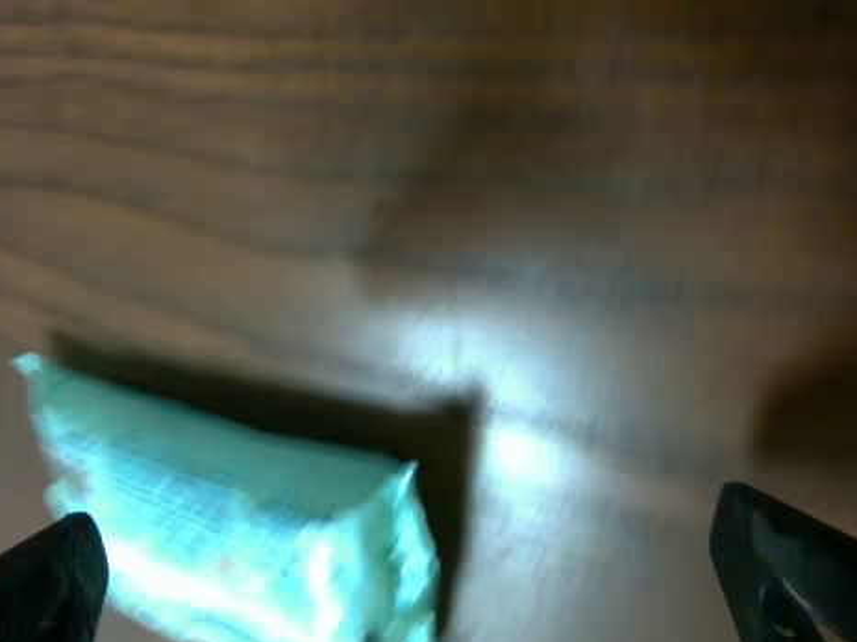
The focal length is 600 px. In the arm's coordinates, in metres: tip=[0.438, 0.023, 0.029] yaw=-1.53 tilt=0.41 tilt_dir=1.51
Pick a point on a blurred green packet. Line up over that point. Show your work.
Blurred green packet: at (241, 528)
Where the gripper would land: (471, 421)
Gap right in the image ≈ -0.040 m
Gap up in the image ≈ -0.019 m
Image right, in the arm's axes = (cos(yaw), sin(yaw)) = (cos(-1.53), sin(-1.53)) = (0.041, -0.999)
Image up, in the arm's axes = (-sin(yaw), cos(yaw)) = (0.999, 0.041)
Move = gap right × image right + gap up × image up = -0.040 × (0.041, -0.999) + (-0.019) × (0.999, 0.041) = (-0.021, 0.039) m
Target = tip + move = (0.438, 0.023) + (-0.021, 0.039) = (0.417, 0.062) m
Length of the move = √((-0.021)² + 0.039²) = 0.044 m
Lined up already (within 0.02 m)? 0.044 ≥ 0.02, so no
